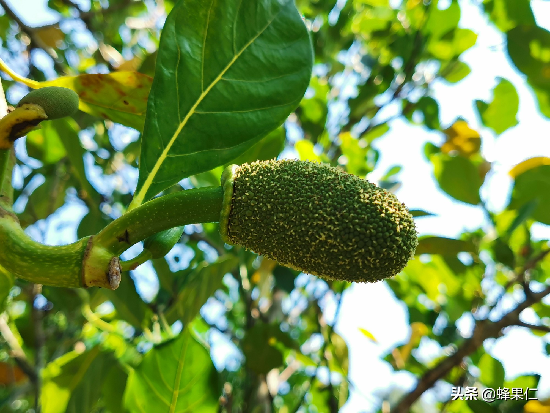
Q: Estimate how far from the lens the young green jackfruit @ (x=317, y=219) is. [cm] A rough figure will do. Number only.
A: 21
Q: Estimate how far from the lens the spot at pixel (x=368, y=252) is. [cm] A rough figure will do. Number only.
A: 21
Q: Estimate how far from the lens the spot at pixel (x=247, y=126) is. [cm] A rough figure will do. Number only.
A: 26
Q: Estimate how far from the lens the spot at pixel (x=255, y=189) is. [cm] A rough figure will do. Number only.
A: 22
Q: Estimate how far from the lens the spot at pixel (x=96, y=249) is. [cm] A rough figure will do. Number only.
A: 21
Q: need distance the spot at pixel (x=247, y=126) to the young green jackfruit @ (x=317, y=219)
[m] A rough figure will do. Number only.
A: 0.07
